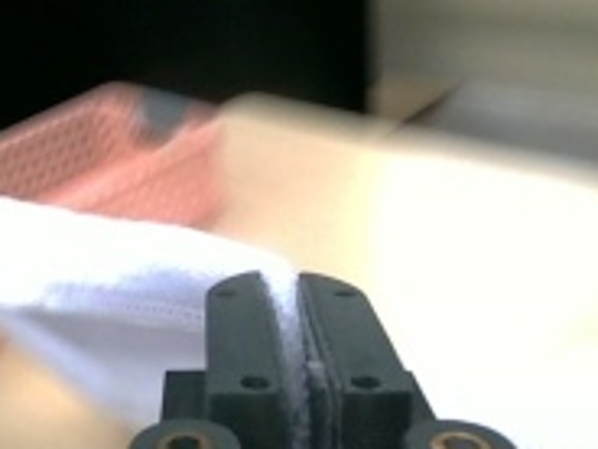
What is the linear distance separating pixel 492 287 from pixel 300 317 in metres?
0.416

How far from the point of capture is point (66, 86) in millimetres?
1199

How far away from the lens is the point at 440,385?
1.400 feet

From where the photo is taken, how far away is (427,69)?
1.887m

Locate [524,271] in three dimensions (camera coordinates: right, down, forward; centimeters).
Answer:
(15.5, 3.4, 51.0)

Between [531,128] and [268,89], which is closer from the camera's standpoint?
[268,89]

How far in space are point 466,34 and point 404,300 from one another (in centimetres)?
139.8

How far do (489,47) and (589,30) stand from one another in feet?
0.750

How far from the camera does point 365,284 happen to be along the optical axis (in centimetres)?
52.4

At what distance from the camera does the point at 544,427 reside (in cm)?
38.8

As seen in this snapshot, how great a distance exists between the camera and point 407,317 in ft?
1.592

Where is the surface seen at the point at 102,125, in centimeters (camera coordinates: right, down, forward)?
(-21.3, -10.7, 75.5)

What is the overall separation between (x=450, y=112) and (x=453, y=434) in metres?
2.280

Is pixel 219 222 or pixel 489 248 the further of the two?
pixel 219 222

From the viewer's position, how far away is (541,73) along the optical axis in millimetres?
1701

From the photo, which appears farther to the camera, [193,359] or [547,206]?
[547,206]

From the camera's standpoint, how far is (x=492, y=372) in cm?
43.0
